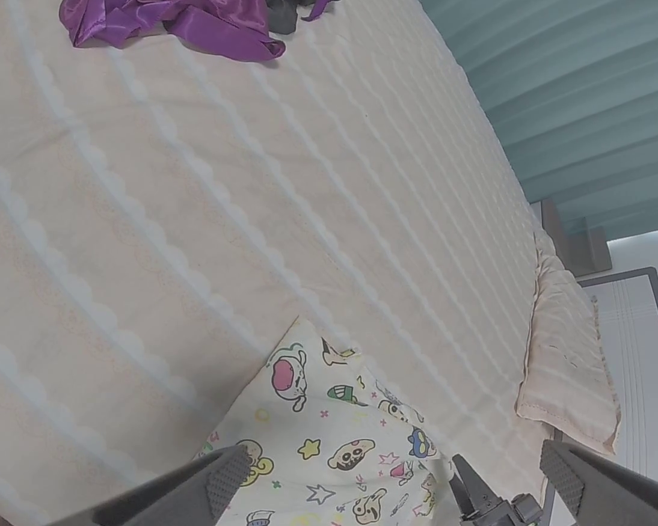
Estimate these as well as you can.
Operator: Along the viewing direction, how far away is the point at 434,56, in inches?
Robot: It's roughly 32.7 in from the lens.
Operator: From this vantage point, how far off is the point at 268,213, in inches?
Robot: Approximately 13.4 in.
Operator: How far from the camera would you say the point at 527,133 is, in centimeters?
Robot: 120.8 cm from the camera.
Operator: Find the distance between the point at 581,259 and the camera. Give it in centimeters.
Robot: 124.0 cm, roughly.
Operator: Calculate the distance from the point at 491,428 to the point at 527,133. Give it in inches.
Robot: The distance is about 51.8 in.
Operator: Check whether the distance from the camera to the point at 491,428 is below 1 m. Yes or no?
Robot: yes
